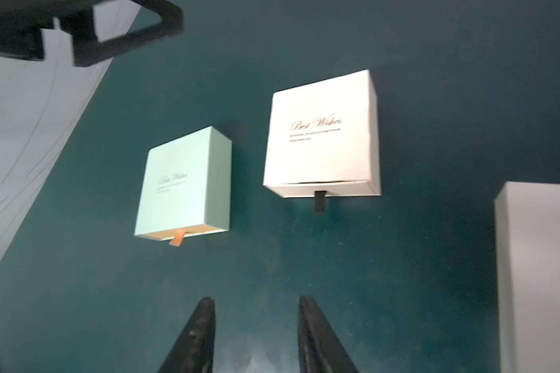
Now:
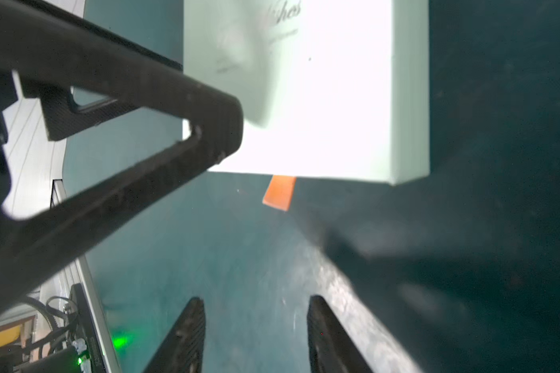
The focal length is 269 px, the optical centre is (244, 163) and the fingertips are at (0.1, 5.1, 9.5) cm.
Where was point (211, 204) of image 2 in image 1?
[134, 265]
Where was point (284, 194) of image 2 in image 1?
[179, 237]
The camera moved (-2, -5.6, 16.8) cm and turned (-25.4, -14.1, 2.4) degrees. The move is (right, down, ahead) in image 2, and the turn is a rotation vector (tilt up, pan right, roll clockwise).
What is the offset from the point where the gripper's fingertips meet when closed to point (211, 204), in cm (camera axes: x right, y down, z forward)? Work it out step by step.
Match in image 1: (134, 265)
Lens distortion: small, but non-square pixels can throw off triangulation
Depth by eye ≈ 17.0 cm
Right of the camera = (x − centre x) × depth ÷ focal length = (211 − 244) × 17.0 ÷ 269 = -2.1 cm
Down from the camera = (y − centre y) × depth ÷ focal length = (204 − 163) × 17.0 ÷ 269 = 2.6 cm
From the fingertips = (right, down, depth) − fingertips = (-2.1, 2.6, 17.0) − (0.1, 5.1, 9.5) = (-2.2, -2.5, 7.5) cm
Between the fingers? no
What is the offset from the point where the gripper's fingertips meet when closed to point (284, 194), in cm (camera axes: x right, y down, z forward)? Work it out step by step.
Match in image 1: (179, 237)
Lens distortion: small, but non-square pixels can throw off triangulation
Depth by eye ≈ 13.1 cm
Right of the camera = (x − centre x) × depth ÷ focal length = (284 − 244) × 13.1 ÷ 269 = 1.9 cm
Down from the camera = (y − centre y) × depth ÷ focal length = (194 − 163) × 13.1 ÷ 269 = 1.5 cm
From the fingertips = (right, down, depth) − fingertips = (1.9, 1.5, 13.1) − (0.1, 5.1, 9.5) = (1.8, -3.6, 3.6) cm
Between the fingers? no
